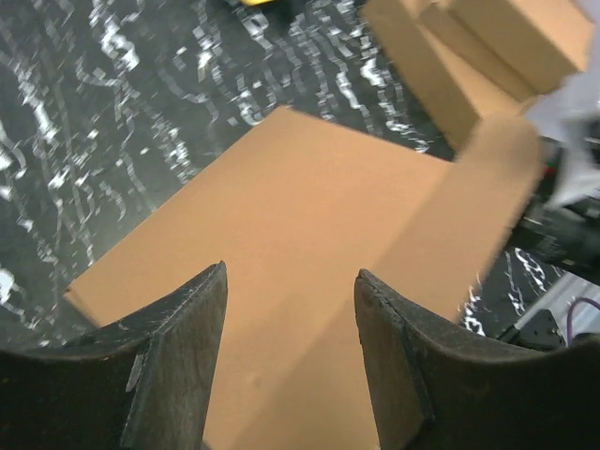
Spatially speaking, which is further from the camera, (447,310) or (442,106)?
(442,106)

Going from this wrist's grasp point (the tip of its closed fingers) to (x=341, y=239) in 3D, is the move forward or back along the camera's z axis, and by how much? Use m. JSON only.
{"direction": "forward", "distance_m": 0.099}

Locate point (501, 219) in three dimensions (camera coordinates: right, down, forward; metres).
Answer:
(0.124, -0.005, 0.218)

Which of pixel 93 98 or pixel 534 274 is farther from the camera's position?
pixel 534 274

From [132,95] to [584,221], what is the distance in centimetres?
41.0

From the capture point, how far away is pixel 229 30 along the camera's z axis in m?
0.432

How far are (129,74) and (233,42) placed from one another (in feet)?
0.419

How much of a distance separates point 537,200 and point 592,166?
0.038 meters

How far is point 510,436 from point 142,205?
1.201 ft

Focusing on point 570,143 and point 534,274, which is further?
point 534,274

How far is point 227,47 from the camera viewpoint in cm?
42.8

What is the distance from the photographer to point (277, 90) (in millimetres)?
444

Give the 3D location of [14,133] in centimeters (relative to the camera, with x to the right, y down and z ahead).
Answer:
(-25.4, -8.6, 33.1)

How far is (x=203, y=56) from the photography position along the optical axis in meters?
0.415

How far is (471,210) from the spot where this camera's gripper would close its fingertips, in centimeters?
14.2

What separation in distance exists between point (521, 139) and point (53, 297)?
400 millimetres

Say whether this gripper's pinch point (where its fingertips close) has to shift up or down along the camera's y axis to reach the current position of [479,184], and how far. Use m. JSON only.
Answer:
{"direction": "up", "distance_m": 0.048}

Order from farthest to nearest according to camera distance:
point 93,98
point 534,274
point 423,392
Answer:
point 534,274, point 93,98, point 423,392

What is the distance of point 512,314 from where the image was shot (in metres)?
0.539

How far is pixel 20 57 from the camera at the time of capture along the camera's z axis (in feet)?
1.123

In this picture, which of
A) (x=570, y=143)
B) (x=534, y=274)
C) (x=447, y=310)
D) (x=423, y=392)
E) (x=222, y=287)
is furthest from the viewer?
(x=534, y=274)

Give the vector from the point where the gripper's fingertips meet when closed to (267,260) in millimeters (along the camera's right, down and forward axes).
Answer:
(-16, 4, 105)

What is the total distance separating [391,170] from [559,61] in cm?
34.5

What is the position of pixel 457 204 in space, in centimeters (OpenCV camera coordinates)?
(10.6, -1.5, 23.7)

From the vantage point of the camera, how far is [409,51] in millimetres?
500

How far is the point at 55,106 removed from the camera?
347mm

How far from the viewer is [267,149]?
13.36 inches
